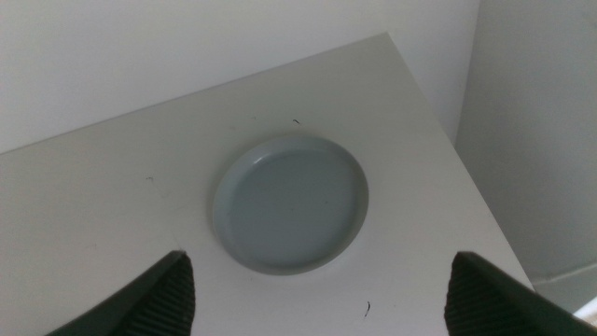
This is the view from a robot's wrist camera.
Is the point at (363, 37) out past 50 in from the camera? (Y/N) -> N
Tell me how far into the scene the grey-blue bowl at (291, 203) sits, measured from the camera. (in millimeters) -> approx. 501 mm
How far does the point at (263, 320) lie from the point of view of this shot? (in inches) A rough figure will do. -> approx. 17 in
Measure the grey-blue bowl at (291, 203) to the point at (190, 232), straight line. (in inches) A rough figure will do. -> approx. 5 in
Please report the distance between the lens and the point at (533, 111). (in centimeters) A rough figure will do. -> approx. 57 cm
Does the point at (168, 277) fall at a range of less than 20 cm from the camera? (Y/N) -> Y
